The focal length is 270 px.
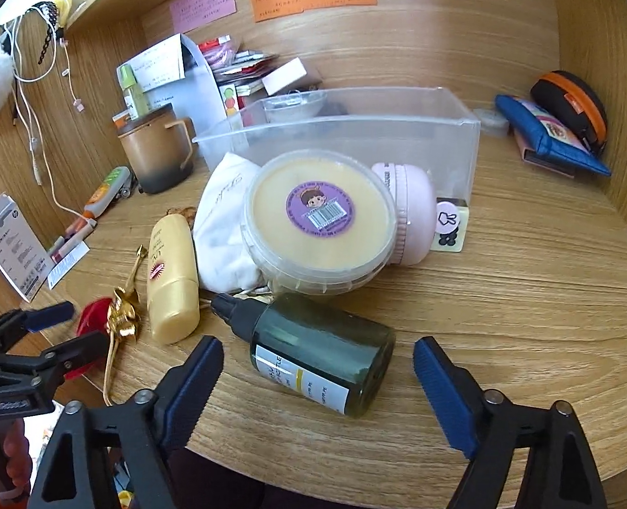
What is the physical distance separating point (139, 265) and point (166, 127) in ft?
0.642

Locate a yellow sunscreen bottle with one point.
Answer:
(173, 275)

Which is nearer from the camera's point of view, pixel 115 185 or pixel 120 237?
pixel 120 237

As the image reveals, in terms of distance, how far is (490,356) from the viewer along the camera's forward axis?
11.5cm

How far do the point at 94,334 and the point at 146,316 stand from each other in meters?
0.053

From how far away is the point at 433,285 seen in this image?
0.517 ft

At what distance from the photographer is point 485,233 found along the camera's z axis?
0.603 ft

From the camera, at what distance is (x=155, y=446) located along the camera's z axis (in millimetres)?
47

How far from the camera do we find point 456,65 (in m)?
0.324

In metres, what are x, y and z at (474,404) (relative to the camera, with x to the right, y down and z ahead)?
(0.047, 0.043, 0.061)

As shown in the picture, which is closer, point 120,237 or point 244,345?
point 244,345

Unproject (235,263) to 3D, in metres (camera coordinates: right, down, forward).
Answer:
(-0.049, 0.005, 0.168)

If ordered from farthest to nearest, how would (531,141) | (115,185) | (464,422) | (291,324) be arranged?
(115,185), (531,141), (291,324), (464,422)

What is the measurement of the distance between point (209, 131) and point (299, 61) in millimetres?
198

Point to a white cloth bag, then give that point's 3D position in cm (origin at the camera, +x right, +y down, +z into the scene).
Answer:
(223, 232), at (-6.0, -1.5, 17.7)

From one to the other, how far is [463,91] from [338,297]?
0.429 metres

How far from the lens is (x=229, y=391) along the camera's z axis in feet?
0.417

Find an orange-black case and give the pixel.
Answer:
(574, 103)

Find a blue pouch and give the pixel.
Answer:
(546, 134)

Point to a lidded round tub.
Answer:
(319, 218)

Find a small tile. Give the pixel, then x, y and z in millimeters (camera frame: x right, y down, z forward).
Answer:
(449, 227), at (88, -19, 162)

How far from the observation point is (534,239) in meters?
0.170

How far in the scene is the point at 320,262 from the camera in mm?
108
